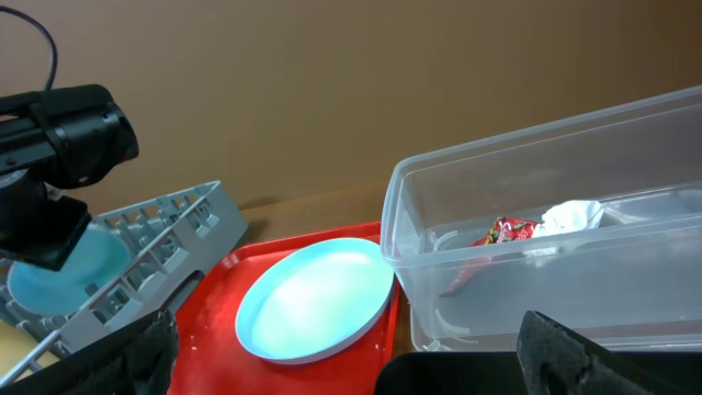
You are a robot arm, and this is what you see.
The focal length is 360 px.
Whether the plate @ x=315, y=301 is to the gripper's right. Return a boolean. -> False
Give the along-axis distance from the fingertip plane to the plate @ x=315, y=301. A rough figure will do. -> 24cm.
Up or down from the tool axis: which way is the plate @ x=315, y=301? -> Down.
